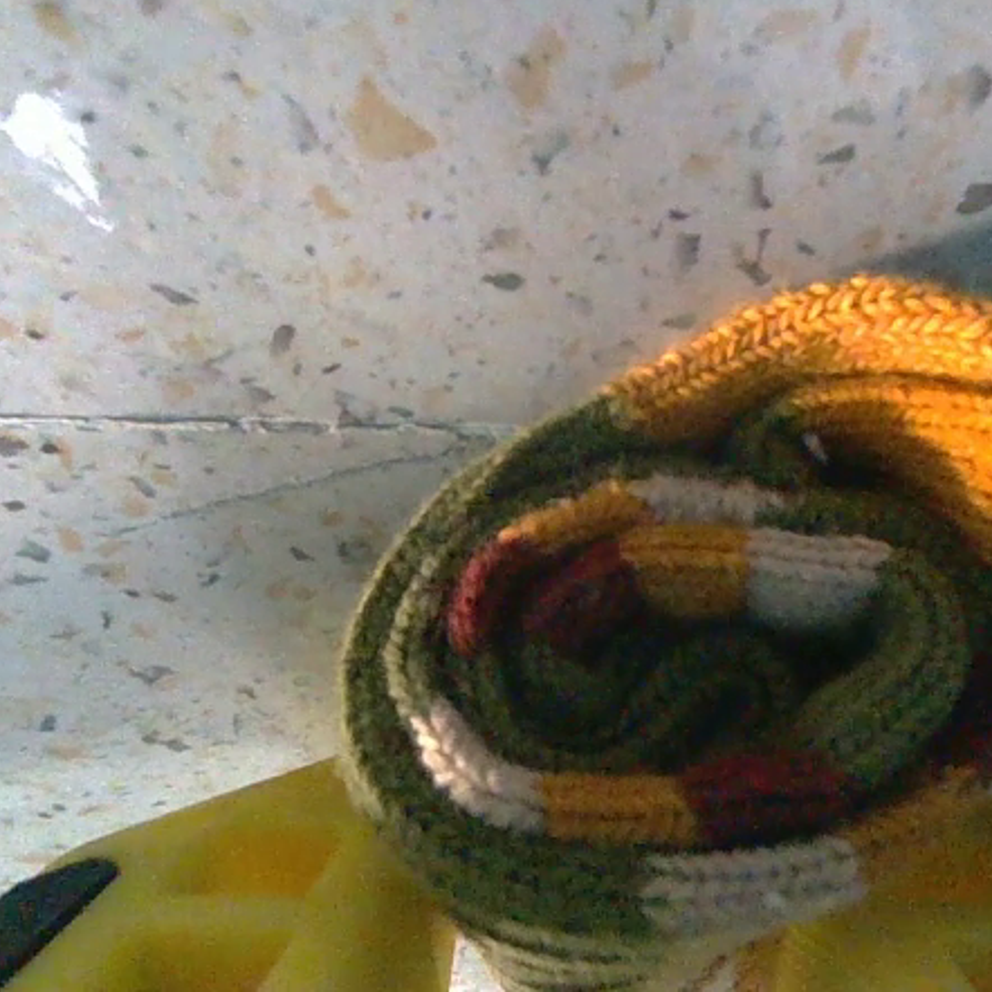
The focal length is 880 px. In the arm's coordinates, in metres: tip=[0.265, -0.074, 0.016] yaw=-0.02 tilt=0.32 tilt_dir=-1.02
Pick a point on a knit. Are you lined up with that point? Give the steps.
Knit: at (685, 665)
Going straight down, the gripper lands at: (589, 689)
Error right in the image ≈ 0.004 m
Error up in the image ≈ 0.035 m
Image right, in the arm's axes = (cos(yaw), sin(yaw)) = (cos(-0.02), sin(-0.02)) = (1.000, -0.020)
Image up, in the arm's axes = (-sin(yaw), cos(yaw)) = (0.020, 1.000)
Move = error right × image right + error up × image up = 0.004 × (1.000, -0.020) + 0.035 × (0.020, 1.000) = (0.005, 0.035) m
Target = tip + move = (0.265, -0.074) + (0.005, 0.035) = (0.270, -0.039) m
Distance to move = √(0.005² + 0.035²) = 0.035 m
Lined up (within 0.02 m)? 0.035 ≥ 0.02, so no
